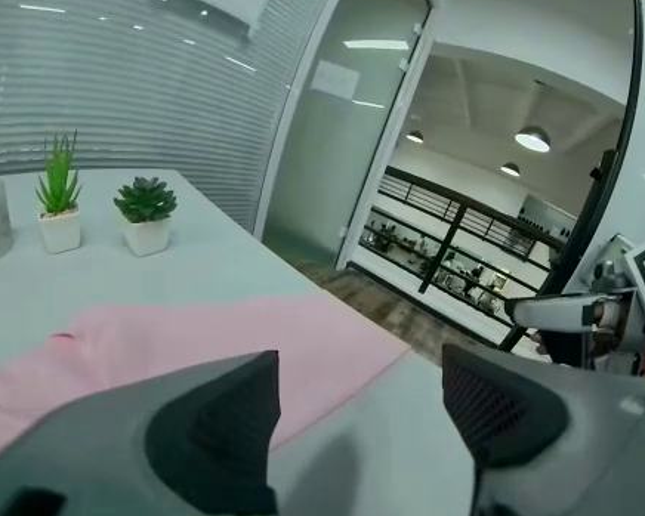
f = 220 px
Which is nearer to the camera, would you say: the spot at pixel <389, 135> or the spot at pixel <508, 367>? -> the spot at pixel <508, 367>
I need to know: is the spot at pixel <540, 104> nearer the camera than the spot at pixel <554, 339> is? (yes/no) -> no
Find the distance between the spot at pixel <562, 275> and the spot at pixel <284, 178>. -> ~1179 millimeters
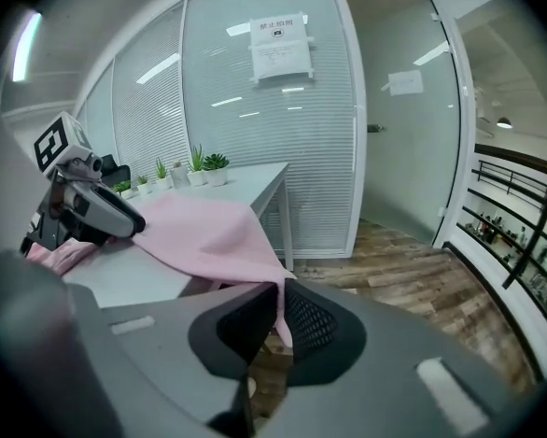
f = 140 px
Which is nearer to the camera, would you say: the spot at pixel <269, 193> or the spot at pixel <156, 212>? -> the spot at pixel <156, 212>
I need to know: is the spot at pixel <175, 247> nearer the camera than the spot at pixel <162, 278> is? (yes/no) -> no
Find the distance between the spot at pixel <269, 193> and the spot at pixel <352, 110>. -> ~754 millimeters
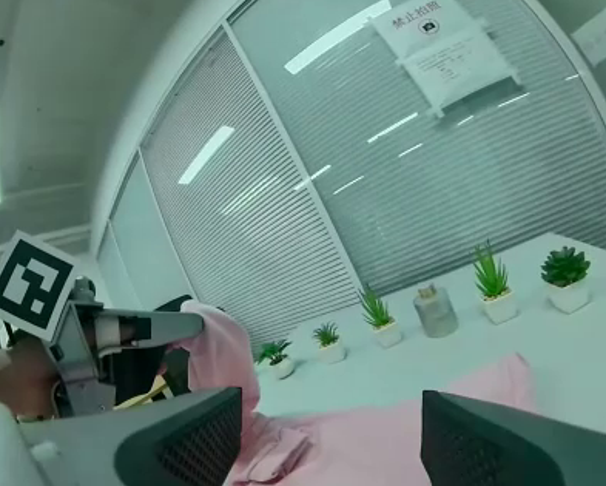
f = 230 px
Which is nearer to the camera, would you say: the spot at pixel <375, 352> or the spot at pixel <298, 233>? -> the spot at pixel <375, 352>
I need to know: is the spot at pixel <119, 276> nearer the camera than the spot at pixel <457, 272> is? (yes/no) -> no
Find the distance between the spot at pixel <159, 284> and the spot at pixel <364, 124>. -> ~1887 millimeters
